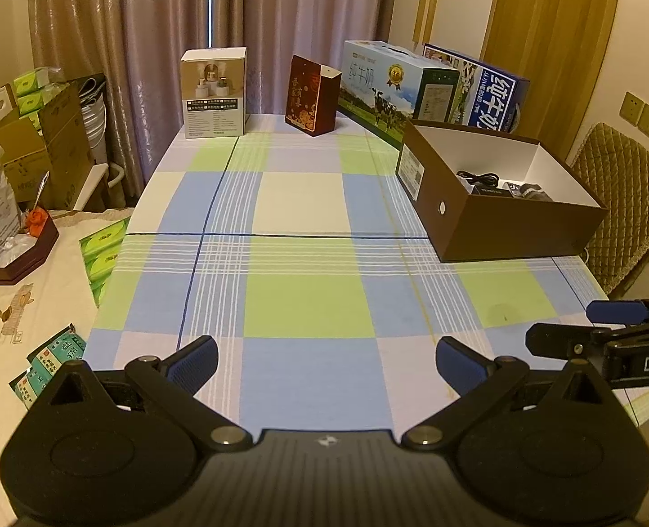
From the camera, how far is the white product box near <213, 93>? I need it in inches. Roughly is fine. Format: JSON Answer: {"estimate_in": 24}
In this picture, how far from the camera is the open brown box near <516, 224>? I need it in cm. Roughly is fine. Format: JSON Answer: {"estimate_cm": 44}
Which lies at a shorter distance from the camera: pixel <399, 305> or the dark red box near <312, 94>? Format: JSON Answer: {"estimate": "pixel <399, 305>"}
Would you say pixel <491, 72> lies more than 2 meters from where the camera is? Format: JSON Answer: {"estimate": false}
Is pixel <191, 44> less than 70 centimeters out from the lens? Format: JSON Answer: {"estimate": false}
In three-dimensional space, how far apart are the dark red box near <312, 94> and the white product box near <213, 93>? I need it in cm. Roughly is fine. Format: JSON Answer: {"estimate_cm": 21}
